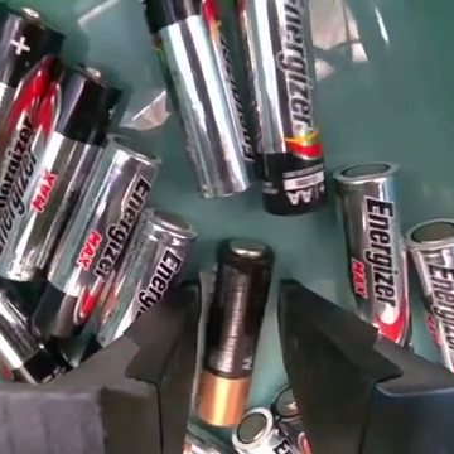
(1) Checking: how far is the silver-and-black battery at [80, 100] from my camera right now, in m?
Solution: The silver-and-black battery at [80, 100] sits about 0.081 metres away.
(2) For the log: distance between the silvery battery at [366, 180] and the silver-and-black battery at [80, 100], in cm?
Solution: Around 5.9 centimetres, point to point.
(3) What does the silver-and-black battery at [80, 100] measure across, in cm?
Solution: About 1.4 centimetres, judging by the image.
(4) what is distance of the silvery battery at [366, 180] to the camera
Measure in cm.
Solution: I'd estimate 8.2 centimetres.
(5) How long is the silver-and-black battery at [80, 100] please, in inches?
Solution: It's about 1.9 inches long.
